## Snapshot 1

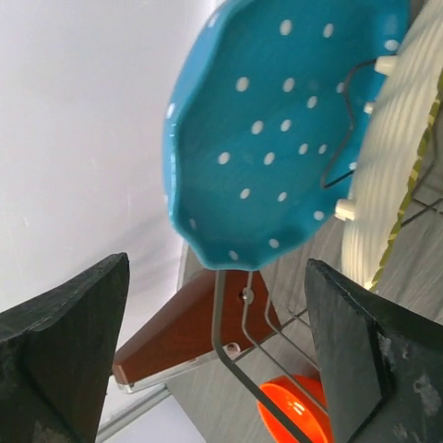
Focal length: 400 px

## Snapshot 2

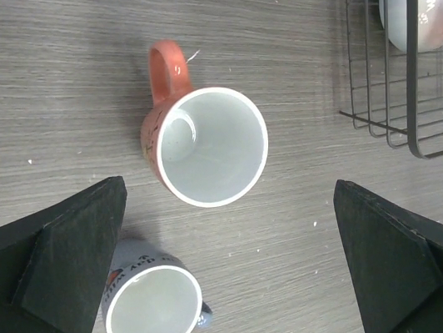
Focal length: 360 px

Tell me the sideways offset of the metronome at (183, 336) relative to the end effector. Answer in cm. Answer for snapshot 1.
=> left: 4.0 cm
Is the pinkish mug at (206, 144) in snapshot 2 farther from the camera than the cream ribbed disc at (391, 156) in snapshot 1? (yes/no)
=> yes
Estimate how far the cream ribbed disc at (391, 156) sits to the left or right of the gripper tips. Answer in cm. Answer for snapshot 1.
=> right: 6.9 cm
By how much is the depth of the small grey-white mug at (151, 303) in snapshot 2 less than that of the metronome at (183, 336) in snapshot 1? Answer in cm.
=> 18.2 cm
